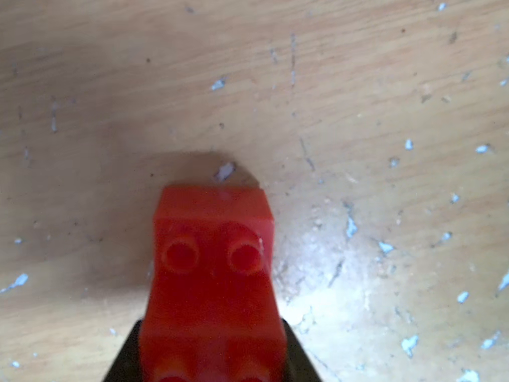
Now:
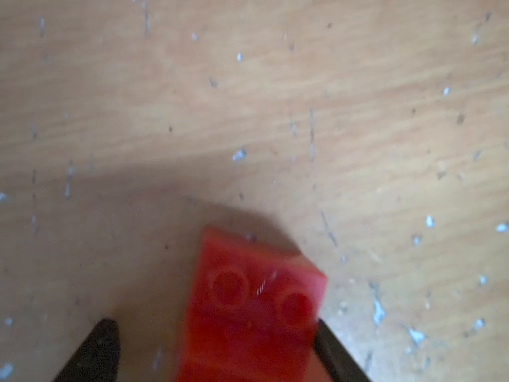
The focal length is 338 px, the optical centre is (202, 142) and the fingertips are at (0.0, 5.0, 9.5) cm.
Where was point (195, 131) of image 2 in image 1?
[173, 62]
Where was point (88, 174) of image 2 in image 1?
[71, 109]
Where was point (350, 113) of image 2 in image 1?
[334, 36]
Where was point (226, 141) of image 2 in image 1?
[205, 71]
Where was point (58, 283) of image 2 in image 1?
[56, 208]
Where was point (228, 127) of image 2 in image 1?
[206, 56]
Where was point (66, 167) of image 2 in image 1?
[49, 103]
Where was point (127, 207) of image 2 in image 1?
[112, 139]
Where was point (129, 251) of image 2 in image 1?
[117, 178]
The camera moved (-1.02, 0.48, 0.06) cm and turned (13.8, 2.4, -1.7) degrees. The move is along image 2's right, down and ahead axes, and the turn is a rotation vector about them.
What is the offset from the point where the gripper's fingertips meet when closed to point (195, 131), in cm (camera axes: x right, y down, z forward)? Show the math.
Match in image 1: (173, 62)
Lens distortion: small
With the camera's turn undone = (173, 62) rotated by (-13.8, -2.4, 1.7) degrees = (161, 144)
Parallax in x = 161 − 195 = -34 px
Pixels from centre = 161 − 202 = -41 px
Depth = (focal length × move right − pixels from centre × move ahead) / parallax = (338 × (-1.02) − (-41) × 0.06) / (-34) = (-344.76 − (-2.46)) / (-34) = -342.3 / (-34) = 10.1 cm
Right of the camera = (x − centre x) × depth / focal length = (195 − 202) × 10.1 / 338 = -0.2 cm
Down from the camera = (y − centre y) × depth / focal length = (131 − 142) × 10.1 / 338 = -0.3 cm
From the fingertips = (right, down, depth) − fingertips = (-0.2, -0.3, 10.1) − (0.0, 5.0, 9.5) = (-0.2, -5.3, 0.6) cm
Is that point where the fingertips would close? no
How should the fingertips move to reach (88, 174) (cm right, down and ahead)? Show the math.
Match in image 1: (71, 109)
Lens distortion: small
With the camera's turn undone = (71, 109) rotated by (-13.8, -2.4, 1.7) degrees = (54, 187)
Parallax in x = 54 − 88 = -34 px
Pixels from centre = 54 − 202 = -148 px
Depth = (focal length × move right − pixels from centre × move ahead) / parallax = (338 × (-1.02) − (-148) × 0.06) / (-34) = (-344.76 − (-8.88)) / (-34) = -335.88 / (-34) = 9.9 cm
Right of the camera = (x − centre x) × depth / focal length = (88 − 202) × 9.9 / 338 = -3.3 cm
Down from the camera = (y − centre y) × depth / focal length = (174 − 142) × 9.9 / 338 = 0.9 cm
From the fingertips = (right, down, depth) − fingertips = (-3.3, 0.9, 9.9) − (0.0, 5.0, 9.5) = (-3.3, -4.1, 0.4) cm
Is that point where the fingertips would close? no
